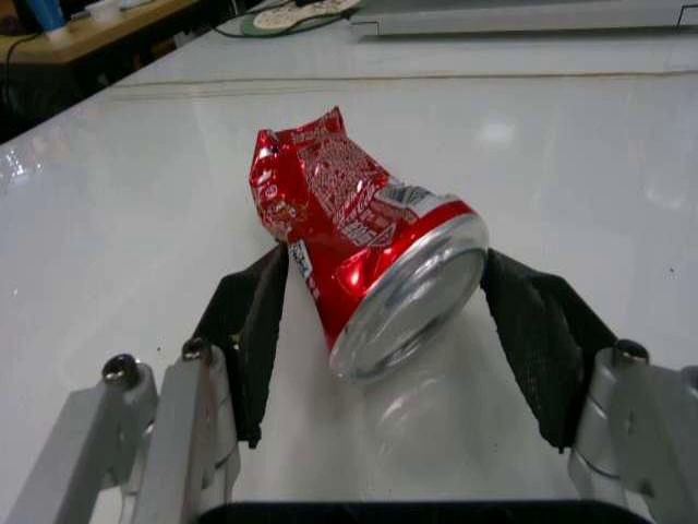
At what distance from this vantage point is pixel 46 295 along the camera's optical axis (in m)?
0.194

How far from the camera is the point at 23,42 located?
1.115m

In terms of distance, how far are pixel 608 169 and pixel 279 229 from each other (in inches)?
6.24

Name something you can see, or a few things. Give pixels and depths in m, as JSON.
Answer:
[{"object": "can", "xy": [361, 240], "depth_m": 0.099}]

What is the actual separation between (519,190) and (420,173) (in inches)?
2.05

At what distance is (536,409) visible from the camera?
0.295 ft

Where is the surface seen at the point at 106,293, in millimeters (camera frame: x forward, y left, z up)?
(186, 127, -11)

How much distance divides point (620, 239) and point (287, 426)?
142 millimetres

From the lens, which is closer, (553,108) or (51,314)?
(51,314)

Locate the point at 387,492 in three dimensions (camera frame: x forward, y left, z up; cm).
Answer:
(10.2, -1.2, -4.9)

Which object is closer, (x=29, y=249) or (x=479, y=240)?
(x=479, y=240)

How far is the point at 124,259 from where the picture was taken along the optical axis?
0.664 ft

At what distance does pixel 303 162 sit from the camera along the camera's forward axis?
148 millimetres

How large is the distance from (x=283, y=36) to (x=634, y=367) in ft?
1.548

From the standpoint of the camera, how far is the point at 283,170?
15.4cm

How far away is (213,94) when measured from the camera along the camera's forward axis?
358mm

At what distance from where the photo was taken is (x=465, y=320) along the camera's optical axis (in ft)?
0.437

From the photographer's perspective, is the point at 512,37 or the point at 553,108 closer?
the point at 553,108
